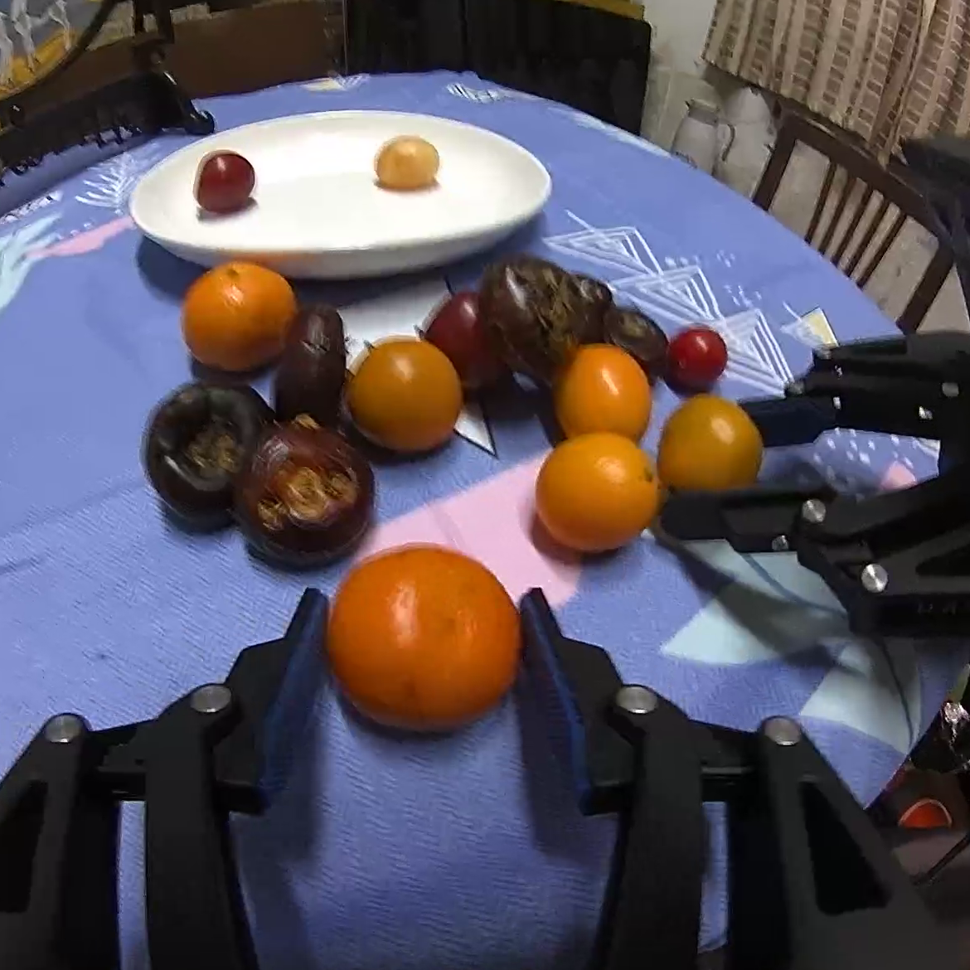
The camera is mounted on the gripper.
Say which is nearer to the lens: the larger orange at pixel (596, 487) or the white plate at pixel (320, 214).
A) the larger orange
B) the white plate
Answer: A)
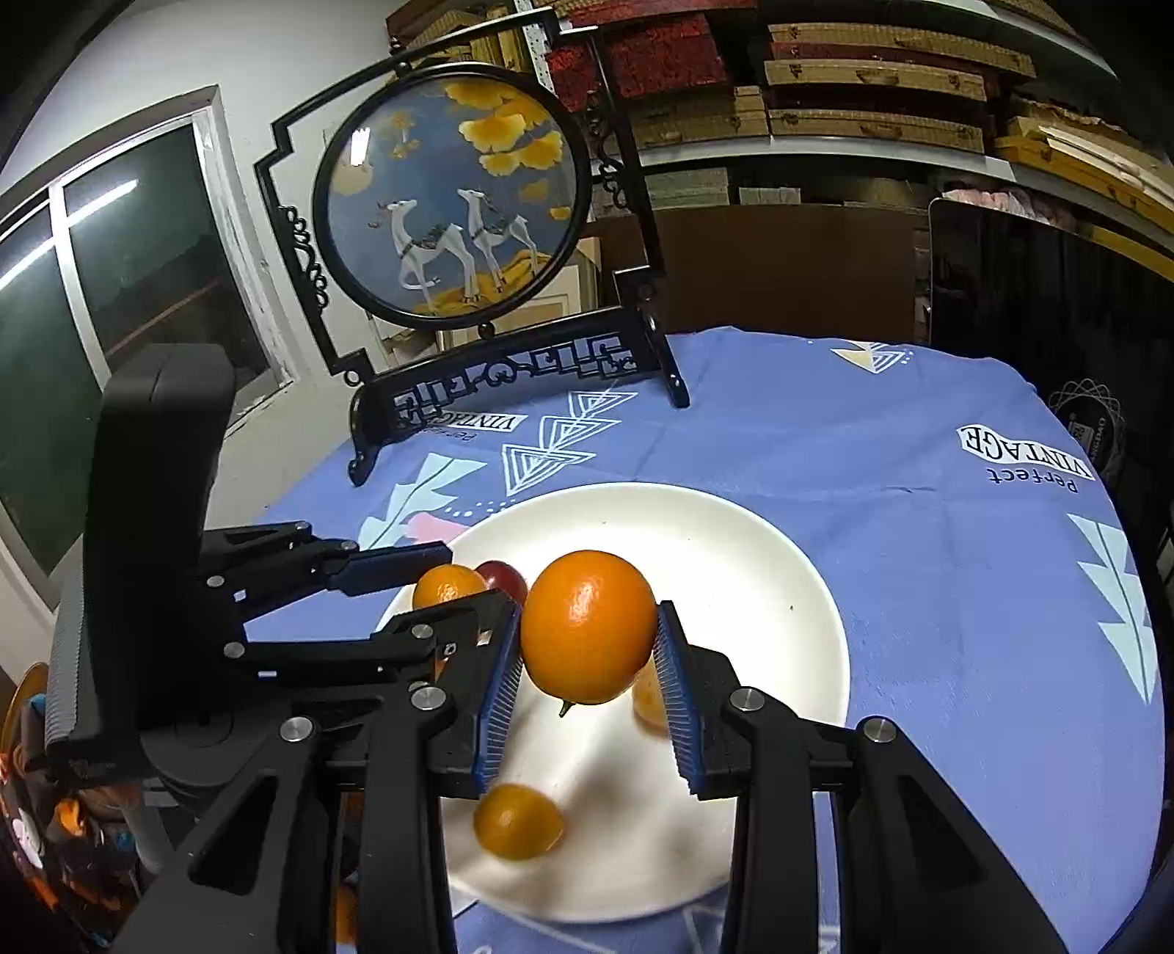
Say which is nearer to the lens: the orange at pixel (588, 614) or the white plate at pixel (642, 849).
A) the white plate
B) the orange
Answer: B)
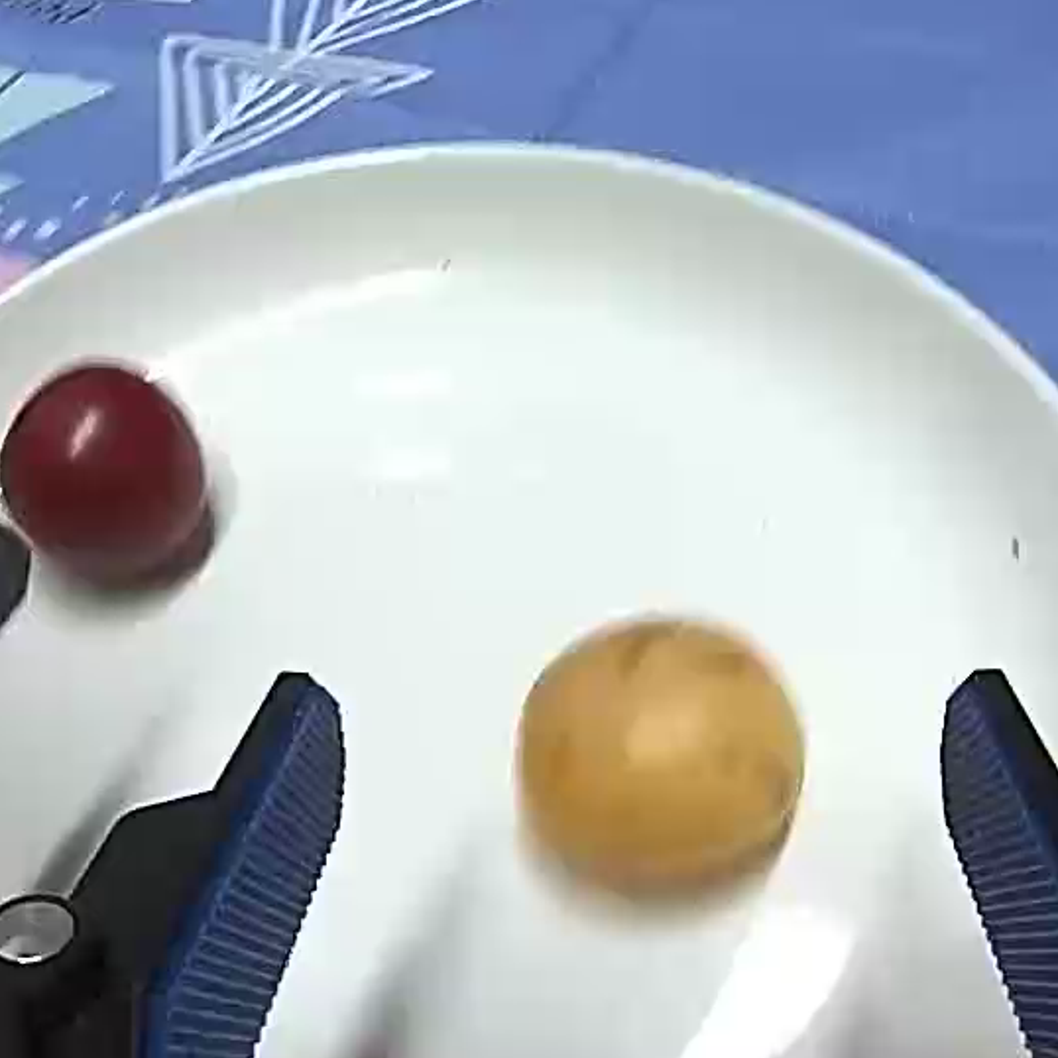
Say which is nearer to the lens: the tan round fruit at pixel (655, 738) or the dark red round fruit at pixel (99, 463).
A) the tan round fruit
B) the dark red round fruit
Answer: A)
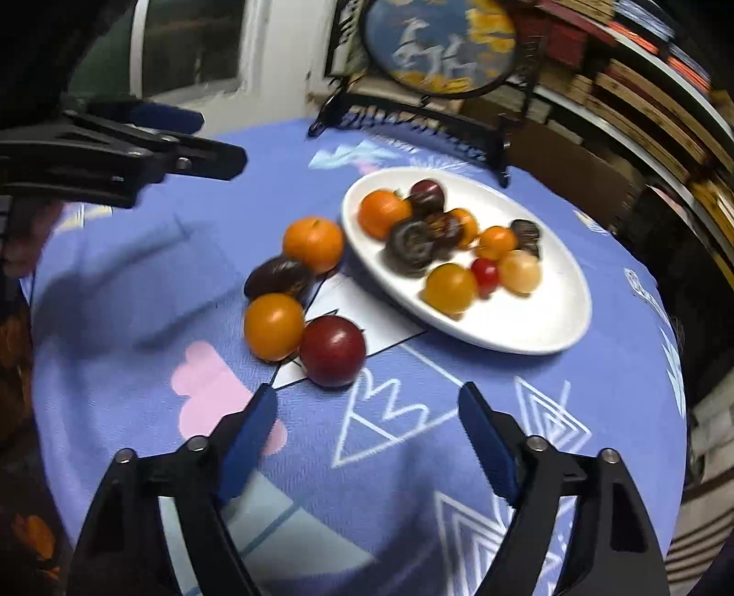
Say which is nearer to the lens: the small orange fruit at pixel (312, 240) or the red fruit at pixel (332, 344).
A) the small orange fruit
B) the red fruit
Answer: B)
